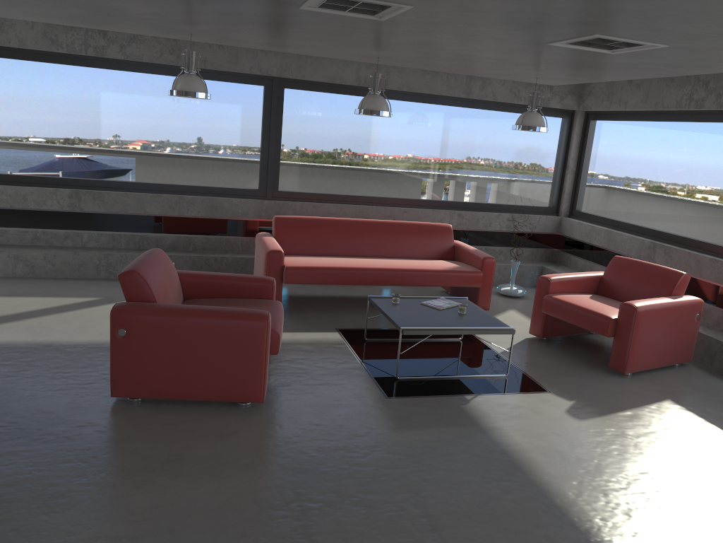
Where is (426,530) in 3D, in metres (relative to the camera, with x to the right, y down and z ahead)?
(0.32, 1.30, 3.15)

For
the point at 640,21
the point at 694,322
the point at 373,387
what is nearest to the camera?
the point at 640,21

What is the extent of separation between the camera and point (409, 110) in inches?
324

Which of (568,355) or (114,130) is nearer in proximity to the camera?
(568,355)

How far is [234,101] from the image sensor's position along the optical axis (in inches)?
299

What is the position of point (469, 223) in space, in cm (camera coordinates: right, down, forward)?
(150, -66, 867)

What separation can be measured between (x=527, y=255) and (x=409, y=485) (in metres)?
6.06

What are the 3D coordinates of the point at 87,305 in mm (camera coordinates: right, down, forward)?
(-2712, 339, 6190)

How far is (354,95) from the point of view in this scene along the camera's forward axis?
792cm

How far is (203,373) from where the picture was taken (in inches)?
165

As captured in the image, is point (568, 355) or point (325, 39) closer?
point (325, 39)

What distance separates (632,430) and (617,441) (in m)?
0.27

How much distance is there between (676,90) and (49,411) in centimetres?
692

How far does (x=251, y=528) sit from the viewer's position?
120 inches

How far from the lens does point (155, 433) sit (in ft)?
12.6

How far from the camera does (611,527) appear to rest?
10.9 ft

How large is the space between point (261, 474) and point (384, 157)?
5.51m

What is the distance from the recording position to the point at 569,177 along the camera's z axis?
893cm

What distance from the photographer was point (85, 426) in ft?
12.7

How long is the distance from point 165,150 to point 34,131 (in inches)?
56.2

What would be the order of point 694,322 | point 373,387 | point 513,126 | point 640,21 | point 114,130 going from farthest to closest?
point 114,130 > point 513,126 > point 694,322 > point 373,387 > point 640,21

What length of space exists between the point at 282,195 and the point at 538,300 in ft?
11.4

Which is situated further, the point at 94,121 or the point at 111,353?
the point at 94,121
